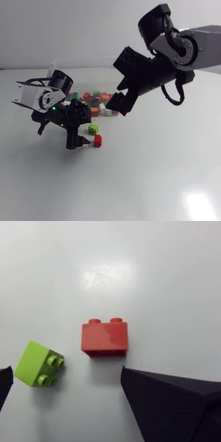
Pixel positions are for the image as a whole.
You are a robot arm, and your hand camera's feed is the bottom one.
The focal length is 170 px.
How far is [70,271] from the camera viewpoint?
0.17 m

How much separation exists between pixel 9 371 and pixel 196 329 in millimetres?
154

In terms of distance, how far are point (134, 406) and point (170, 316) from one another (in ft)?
0.29

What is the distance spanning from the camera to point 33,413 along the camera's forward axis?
0.431ft

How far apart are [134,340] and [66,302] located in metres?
0.07

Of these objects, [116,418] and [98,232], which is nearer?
[116,418]

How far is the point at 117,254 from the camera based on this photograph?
173 mm

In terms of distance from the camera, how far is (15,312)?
0.16 m

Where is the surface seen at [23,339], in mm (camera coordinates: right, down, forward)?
(-85, 8, 153)

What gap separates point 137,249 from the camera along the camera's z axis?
6.84 inches

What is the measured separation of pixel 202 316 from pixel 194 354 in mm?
38

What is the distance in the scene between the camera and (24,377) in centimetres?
11.2

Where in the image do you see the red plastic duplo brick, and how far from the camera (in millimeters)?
(103,338), 116 millimeters

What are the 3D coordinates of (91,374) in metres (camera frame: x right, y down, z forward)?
(-0.015, 0.036, 0.140)

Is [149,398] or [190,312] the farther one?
[190,312]

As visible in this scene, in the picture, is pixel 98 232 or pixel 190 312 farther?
pixel 98 232

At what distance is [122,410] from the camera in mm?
130

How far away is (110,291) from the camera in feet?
0.53
